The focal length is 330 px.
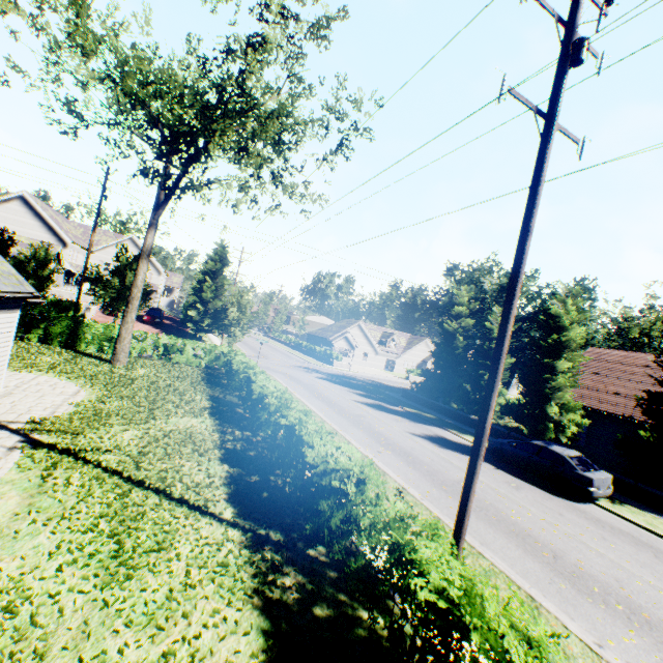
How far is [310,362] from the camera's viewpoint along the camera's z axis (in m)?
43.8

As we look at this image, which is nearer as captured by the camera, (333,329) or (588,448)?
(588,448)

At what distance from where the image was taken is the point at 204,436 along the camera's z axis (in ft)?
36.3

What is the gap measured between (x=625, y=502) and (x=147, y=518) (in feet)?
59.5

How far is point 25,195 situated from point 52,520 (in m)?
49.6

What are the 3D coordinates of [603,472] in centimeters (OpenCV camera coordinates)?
(1119, 582, 1364)

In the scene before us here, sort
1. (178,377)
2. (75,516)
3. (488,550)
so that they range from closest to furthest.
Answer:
1. (75,516)
2. (488,550)
3. (178,377)

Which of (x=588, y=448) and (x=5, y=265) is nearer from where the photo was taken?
(x=5, y=265)

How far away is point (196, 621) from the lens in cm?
466

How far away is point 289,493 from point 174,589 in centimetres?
354

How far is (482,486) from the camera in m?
12.5

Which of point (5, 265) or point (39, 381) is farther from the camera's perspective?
point (39, 381)

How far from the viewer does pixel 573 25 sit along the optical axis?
228 inches

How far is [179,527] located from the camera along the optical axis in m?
6.39

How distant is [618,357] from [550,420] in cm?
863

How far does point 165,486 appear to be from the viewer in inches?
303

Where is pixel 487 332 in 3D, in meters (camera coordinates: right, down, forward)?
(11.72, 0.04, 24.92)

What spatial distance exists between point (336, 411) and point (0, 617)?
15805 mm

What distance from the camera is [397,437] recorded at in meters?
16.6

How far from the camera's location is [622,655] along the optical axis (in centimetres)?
580

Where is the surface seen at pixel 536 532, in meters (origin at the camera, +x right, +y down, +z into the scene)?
(5.97, 5.88, 9.67)

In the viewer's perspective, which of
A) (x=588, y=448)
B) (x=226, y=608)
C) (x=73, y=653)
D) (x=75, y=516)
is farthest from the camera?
(x=588, y=448)

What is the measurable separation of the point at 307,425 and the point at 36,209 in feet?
162
